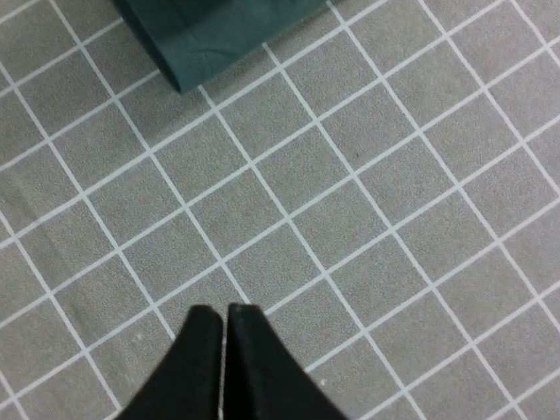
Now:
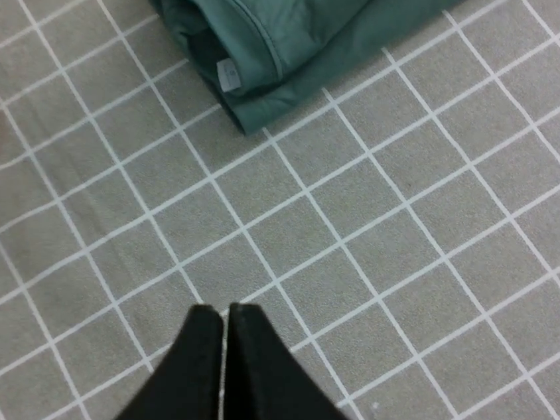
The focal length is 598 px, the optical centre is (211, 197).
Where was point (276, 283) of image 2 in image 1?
[221, 264]
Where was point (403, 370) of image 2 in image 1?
[350, 345]
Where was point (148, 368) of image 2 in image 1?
[88, 360]
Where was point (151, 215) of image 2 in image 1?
[86, 196]
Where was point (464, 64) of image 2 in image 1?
[416, 23]
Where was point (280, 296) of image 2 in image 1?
[226, 277]
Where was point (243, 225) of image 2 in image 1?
[185, 203]
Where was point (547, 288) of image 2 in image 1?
[492, 256]
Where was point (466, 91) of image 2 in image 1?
[415, 52]
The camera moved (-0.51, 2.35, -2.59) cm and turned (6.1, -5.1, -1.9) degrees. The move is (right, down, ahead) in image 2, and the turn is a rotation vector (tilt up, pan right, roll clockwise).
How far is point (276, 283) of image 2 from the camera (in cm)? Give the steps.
Same point in image 1: (221, 264)
Lens distortion: small
Without the rotation = (221, 264) rotated by (-6.1, 5.1, 1.9) degrees = (272, 331)
Shift in y = 331 - 283 = 48 px
Pixels from centre = 331 - 197 = 134 px
Depth = (focal length × move down - pixels from centre × move ahead) / shift = (598 × 2.35 - 134 × (-2.59)) / 48 = (1405.3 - (-347.06)) / 48 = 1752.36 / 48 = 36.5 cm
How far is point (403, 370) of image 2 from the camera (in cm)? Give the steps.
Same point in image 1: (350, 345)
Lens distortion: small
Without the rotation = (350, 345) rotated by (-6.1, 5.1, 1.9) degrees = (407, 425)
Shift in y = 425 - 370 = 55 px
Pixels from centre = 425 - 197 = 228 px
Depth = (focal length × move down - pixels from centre × move ahead) / shift = (598 × 2.35 - 228 × (-2.59)) / 55 = (1405.3 - (-590.52)) / 55 = 1995.82 / 55 = 36.3 cm
